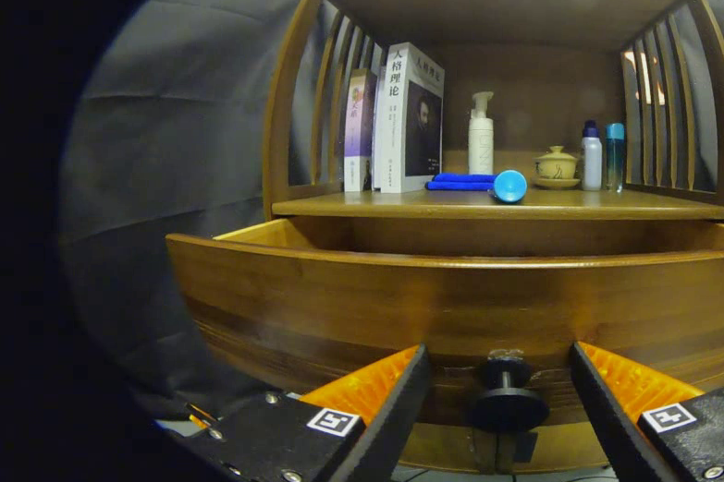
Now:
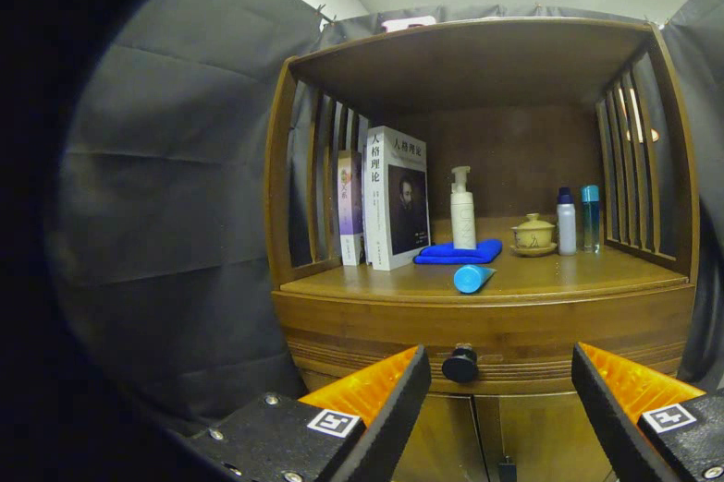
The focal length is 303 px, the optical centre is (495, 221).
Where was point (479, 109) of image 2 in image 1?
[501, 46]
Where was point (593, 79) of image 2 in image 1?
[624, 26]
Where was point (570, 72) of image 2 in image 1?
[605, 14]
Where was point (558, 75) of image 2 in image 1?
[592, 15]
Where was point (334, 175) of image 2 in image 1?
[345, 94]
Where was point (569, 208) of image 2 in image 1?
[595, 141]
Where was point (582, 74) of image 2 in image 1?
[615, 17]
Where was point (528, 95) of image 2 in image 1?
[556, 34]
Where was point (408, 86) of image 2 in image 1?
[436, 11]
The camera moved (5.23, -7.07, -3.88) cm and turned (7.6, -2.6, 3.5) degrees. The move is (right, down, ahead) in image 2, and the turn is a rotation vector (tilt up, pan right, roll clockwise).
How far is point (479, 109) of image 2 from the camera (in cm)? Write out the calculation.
Match in image 1: (501, 46)
Lens distortion: too large to triangulate
Depth by eye ~ 66.0 cm
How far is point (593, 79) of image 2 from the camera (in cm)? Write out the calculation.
Match in image 1: (624, 26)
Lens distortion: too large to triangulate
Depth by eye ~ 48.6 cm
